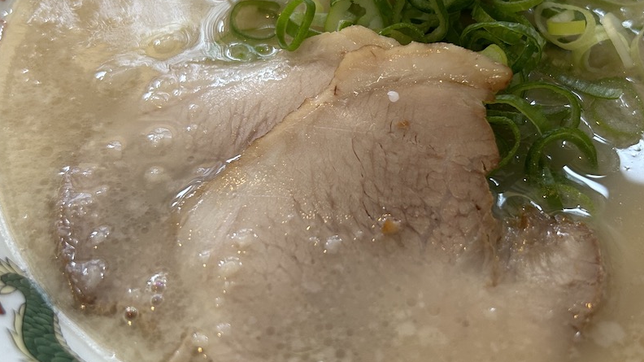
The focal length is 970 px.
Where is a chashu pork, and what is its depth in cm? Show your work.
Location: (376, 259)
Opposite edges: (165, 317), (583, 227)
Size in pixels = √((583 − 165)² + (317 − 227)²) = 428 px
True size ≈ 8.4 cm
Distance from the camera = focal length × true size ÷ size in pixels = 970 × 8.4 ÷ 428 = 19.0 cm
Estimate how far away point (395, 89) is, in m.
0.201
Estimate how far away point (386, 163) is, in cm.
19.9
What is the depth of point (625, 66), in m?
0.227
